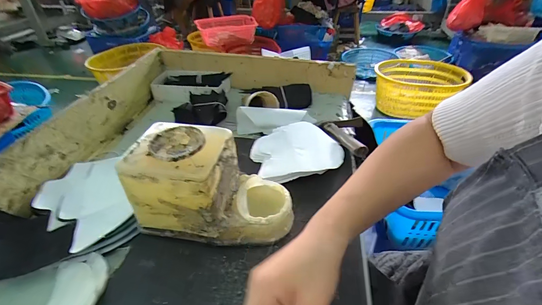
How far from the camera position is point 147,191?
1.108 feet

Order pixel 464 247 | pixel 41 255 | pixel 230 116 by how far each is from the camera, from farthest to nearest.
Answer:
pixel 230 116
pixel 41 255
pixel 464 247

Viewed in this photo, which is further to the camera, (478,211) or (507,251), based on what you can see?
(478,211)

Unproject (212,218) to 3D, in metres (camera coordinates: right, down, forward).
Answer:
(-0.071, 0.080, 0.346)

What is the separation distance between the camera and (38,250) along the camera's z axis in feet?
1.247

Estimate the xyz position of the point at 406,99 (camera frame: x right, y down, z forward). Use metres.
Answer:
(1.042, -0.407, 2.203)

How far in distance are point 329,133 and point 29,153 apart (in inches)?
20.31

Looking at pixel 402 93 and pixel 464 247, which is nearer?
pixel 464 247

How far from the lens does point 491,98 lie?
0.245 meters

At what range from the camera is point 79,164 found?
1.747 ft

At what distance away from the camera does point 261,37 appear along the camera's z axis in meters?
2.752

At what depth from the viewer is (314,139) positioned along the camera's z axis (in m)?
0.543

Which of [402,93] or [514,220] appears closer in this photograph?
[514,220]

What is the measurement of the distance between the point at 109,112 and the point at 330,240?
580 mm

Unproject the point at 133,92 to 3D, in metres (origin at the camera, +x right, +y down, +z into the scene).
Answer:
(-0.333, -0.146, 0.697)

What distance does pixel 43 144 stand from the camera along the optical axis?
47.2 centimetres

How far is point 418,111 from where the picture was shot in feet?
6.956

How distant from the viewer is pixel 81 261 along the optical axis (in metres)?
0.387

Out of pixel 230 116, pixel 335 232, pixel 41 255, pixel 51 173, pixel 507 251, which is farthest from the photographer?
pixel 230 116

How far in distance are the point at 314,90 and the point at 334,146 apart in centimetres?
30.6

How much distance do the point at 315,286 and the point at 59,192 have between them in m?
0.441

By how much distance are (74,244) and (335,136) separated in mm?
459

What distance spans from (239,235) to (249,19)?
2.624 metres
